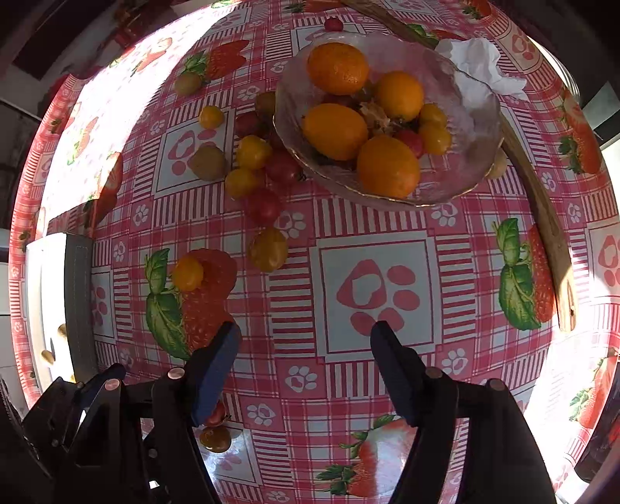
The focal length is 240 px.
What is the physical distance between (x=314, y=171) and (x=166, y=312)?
140mm

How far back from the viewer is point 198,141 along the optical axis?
16.0cm

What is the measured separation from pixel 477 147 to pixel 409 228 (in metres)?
0.068

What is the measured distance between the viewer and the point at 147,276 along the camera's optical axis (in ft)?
0.512

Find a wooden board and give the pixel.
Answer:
[543, 202]

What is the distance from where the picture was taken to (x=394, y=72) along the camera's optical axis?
0.104 meters

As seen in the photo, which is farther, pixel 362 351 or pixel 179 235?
pixel 179 235

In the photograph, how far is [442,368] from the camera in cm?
12.0

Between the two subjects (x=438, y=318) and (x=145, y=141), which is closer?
(x=438, y=318)

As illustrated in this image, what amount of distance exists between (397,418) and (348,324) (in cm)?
7.4

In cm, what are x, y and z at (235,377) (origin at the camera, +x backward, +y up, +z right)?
(-13.9, -7.4, -4.5)

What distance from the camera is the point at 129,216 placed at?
0.165m

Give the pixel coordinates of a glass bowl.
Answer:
(477, 128)

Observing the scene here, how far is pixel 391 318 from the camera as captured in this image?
0.129 metres

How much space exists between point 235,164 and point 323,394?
0.163 m

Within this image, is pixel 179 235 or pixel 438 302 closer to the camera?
pixel 438 302

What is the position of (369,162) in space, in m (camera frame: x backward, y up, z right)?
(-0.107, 0.050, 0.032)

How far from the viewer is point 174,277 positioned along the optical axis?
0.136m

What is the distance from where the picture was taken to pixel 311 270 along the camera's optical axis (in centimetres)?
13.8
